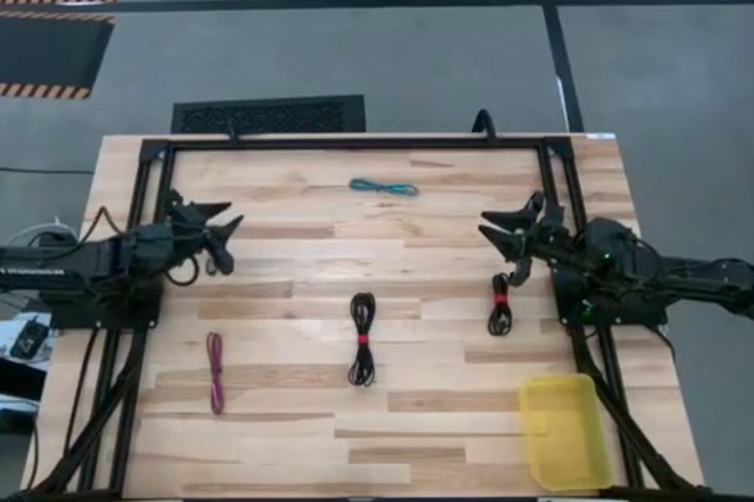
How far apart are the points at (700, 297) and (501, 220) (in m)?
0.37
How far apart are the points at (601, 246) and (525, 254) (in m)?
0.11
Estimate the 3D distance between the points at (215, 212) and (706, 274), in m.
0.85
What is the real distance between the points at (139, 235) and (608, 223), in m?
0.73
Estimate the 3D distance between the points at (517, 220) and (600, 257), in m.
0.15
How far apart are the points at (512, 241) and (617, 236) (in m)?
0.16
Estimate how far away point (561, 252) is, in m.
0.85
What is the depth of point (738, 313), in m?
0.88
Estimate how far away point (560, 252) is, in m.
0.85
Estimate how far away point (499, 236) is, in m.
0.86
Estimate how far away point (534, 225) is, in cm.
88.3
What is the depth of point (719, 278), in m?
0.82
